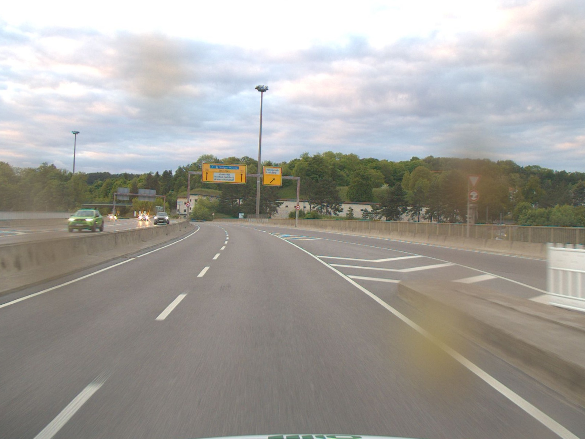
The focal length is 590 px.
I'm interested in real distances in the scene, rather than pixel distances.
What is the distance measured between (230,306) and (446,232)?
32941 millimetres

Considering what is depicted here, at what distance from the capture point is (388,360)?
6507 millimetres

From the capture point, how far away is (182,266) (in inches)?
707

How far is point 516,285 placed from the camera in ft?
44.7

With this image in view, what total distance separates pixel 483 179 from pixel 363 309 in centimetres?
2333

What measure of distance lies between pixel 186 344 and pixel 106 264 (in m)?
12.2

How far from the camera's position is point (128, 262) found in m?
19.4

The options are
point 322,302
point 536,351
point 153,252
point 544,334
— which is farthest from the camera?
point 153,252

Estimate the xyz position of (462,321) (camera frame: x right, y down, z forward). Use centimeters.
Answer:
(233, 132, 813)

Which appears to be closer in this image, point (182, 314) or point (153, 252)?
point (182, 314)

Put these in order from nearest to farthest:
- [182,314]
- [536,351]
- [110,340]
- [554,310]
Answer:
[536,351] < [110,340] < [554,310] < [182,314]

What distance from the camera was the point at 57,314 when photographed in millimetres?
9222

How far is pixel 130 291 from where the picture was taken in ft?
39.6

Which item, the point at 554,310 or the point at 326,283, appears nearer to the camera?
the point at 554,310

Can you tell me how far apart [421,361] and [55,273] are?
10.7 metres

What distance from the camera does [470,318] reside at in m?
7.87

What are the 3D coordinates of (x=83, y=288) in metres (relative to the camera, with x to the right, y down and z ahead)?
(-4.50, 1.41, 12.67)

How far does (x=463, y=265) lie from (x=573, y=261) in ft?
33.0

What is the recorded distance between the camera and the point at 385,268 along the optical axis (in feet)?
59.2

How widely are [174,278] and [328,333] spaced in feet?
24.8

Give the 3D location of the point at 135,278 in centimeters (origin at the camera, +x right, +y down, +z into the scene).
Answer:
(-384, 138, 1442)

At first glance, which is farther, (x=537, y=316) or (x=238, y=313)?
(x=238, y=313)

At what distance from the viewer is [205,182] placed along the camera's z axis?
76.4 meters
